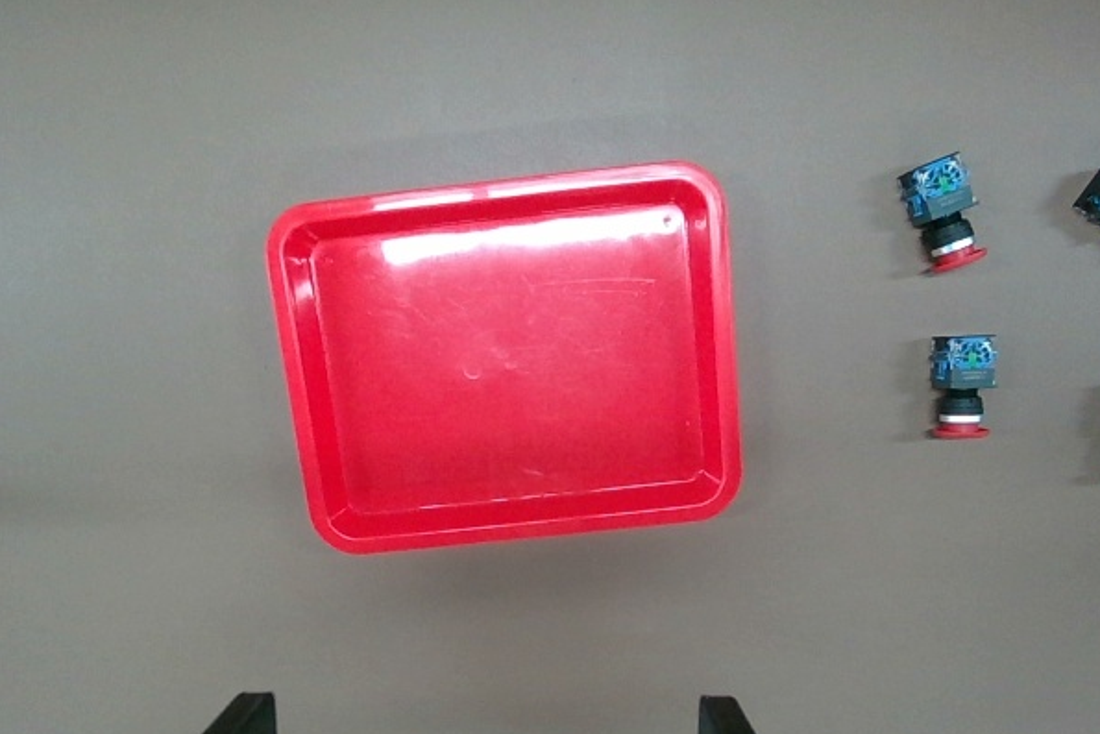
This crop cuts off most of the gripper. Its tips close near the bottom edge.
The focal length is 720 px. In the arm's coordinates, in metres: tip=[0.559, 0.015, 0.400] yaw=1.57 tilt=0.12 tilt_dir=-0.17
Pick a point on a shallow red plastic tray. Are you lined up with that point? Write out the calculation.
Shallow red plastic tray: pixel (511, 348)
Spot straight below the gripper: (531, 411)
Error right in the image ≈ -0.014 m
Error up in the image ≈ 0.049 m
Image right, in the arm's axes = (cos(yaw), sin(yaw)) = (cos(1.57), sin(1.57)) = (0.001, 1.000)
Image up, in the arm's axes = (-sin(yaw), cos(yaw)) = (-1.000, 0.001)
Move = error right * image right + error up * image up = -0.014 * (0.001, 1.000) + 0.049 * (-1.000, 0.001) = (-0.049, -0.014) m
Target = tip + move = (0.559, 0.015) + (-0.049, -0.014) = (0.510, 0.001) m
Length of the move = sqrt((-0.049)^2 + (-0.014)^2) = 0.051 m
Lined up (within 0.02 m)? 0.051 >= 0.02, so no
